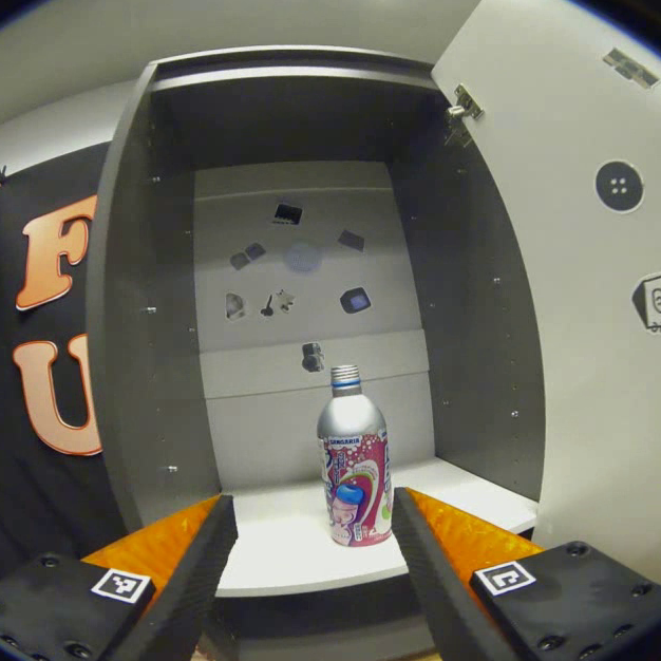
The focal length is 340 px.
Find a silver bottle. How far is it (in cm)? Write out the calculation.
Location: (356, 466)
Edges: (323, 460), (388, 451)
Span in pixels = √((388 − 323)² + (460 − 451)²) = 66 px
Physical span ≈ 5.8 cm
Distance = focal length × physical span ÷ span in pixels = 340 × 5.8 ÷ 66 = 29.9 cm
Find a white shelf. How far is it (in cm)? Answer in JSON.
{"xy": [287, 551], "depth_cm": 28.6}
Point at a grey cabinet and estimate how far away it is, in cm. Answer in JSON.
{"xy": [140, 307], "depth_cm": 27.1}
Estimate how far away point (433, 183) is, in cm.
42.3
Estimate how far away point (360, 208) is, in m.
0.560
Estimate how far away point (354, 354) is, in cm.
53.0
